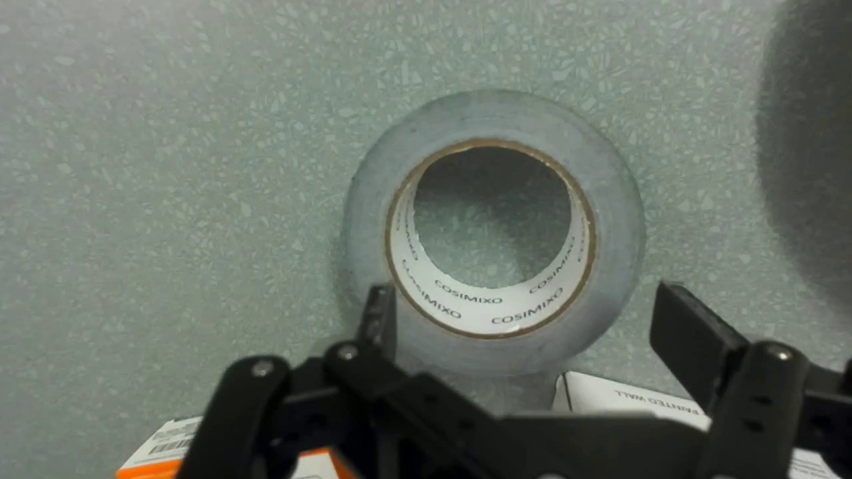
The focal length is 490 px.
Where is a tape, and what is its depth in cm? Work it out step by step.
Pixel: (486, 331)
Edges: (343, 233), (644, 233)
Apparent span = 644 - 343 = 301 px
Real span ≈ 11.6 cm
Depth = focal length * real span / apparent span = 490 * 11.6 / 301 = 18.9 cm
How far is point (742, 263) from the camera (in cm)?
23.0
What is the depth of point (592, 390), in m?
0.242
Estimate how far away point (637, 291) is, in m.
0.241
